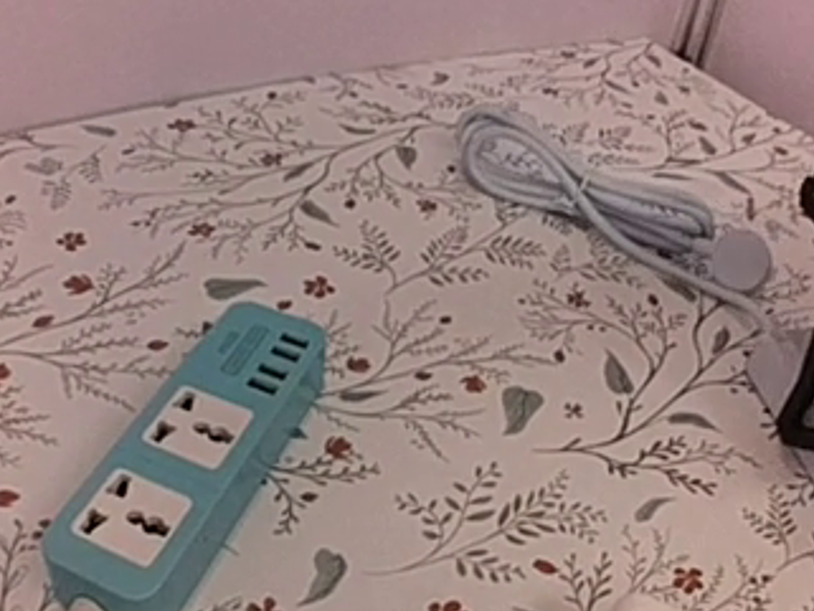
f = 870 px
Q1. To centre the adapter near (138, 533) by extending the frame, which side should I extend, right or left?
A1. left

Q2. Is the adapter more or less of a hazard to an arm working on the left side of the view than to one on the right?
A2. more

